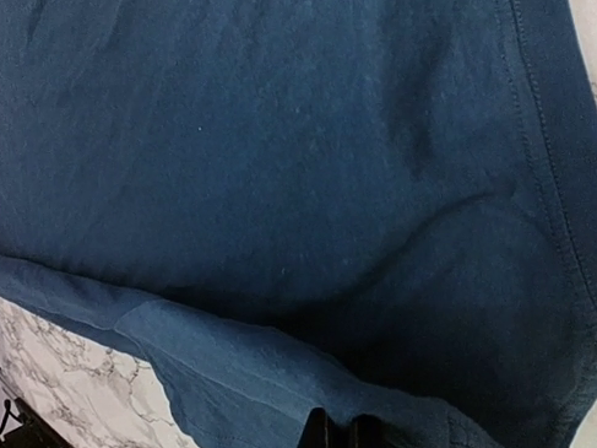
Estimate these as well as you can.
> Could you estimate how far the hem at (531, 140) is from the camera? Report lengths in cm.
12.0 centimeters or so.
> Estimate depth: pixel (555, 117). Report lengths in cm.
Pixel (555, 117) sits about 11.4 centimeters away.
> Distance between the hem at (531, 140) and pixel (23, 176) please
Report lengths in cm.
About 40.3 centimeters.
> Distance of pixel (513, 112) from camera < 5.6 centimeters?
no
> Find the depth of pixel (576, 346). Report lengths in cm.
It's roughly 12.2 centimeters from the lens.
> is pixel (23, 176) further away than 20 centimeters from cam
yes
